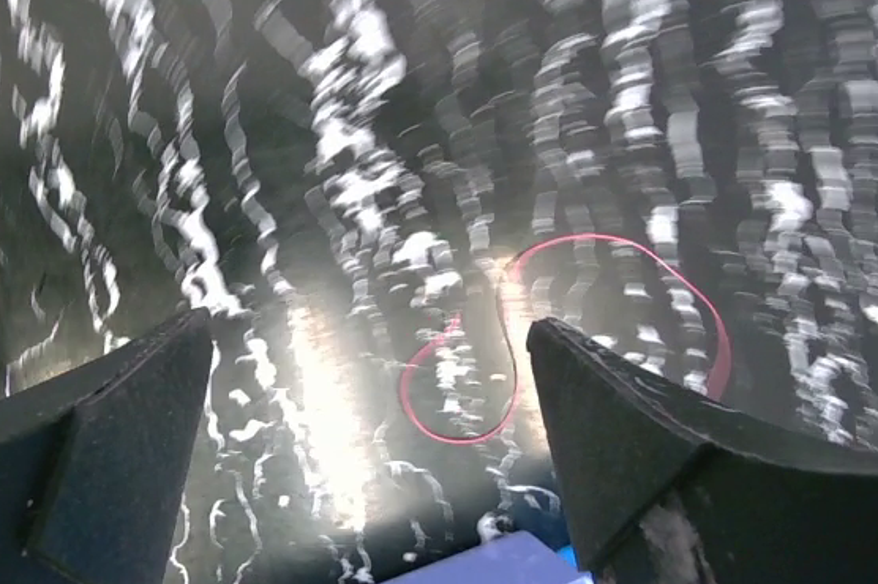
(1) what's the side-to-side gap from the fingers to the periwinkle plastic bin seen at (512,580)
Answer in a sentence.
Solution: The TCP must translate sideways to align with the periwinkle plastic bin seen at (512,580), by 3 inches right.
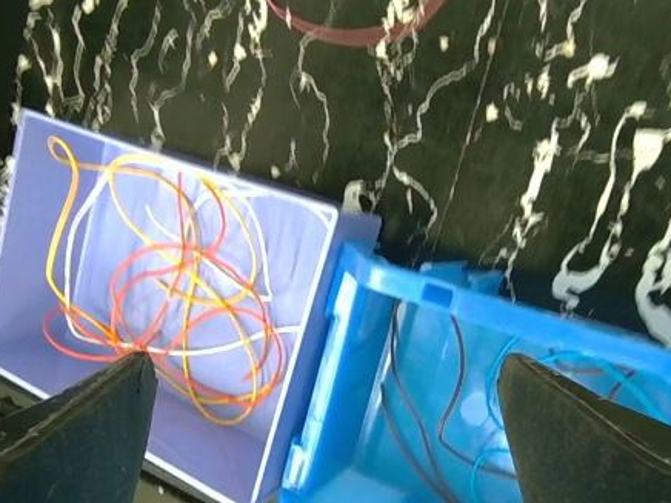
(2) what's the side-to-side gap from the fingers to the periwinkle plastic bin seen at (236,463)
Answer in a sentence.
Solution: The TCP must translate sideways to align with the periwinkle plastic bin seen at (236,463), by 2 inches left.
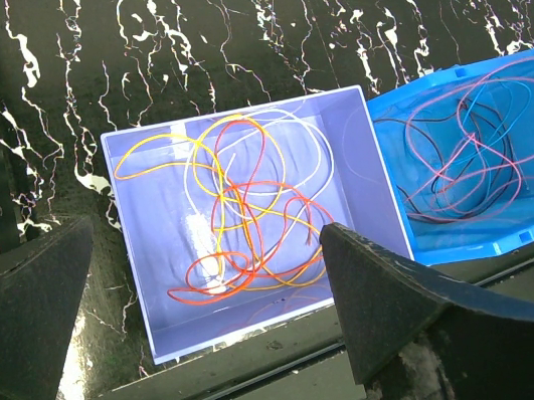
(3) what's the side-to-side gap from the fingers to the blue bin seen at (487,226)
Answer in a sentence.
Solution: The TCP must translate sideways to align with the blue bin seen at (487,226), by 10 inches right.
